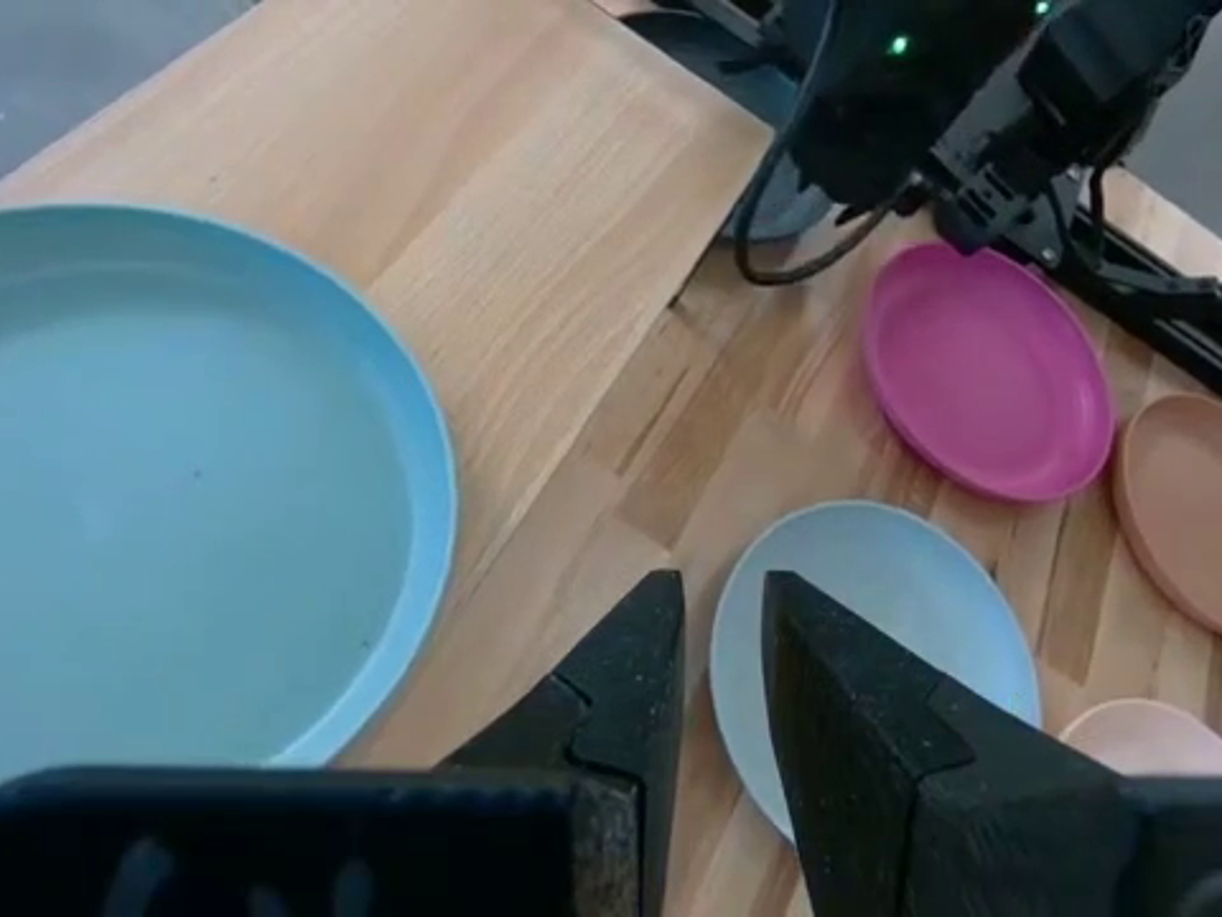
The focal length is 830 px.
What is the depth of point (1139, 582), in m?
0.553
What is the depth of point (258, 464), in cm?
25.0
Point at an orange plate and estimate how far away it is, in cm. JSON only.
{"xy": [1215, 500], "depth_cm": 61.0}
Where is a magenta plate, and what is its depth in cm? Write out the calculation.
Pixel: (983, 360)
Edge pixels: (883, 270), (1090, 477)
Size in the image = sqrt((1090 - 883)^2 + (477 - 270)^2) = 293 px
Actual size: about 19.6 cm
Depth = focal length * actual size / size in the image = 830 * 19.6 / 293 = 55.5 cm
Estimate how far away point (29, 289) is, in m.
0.247
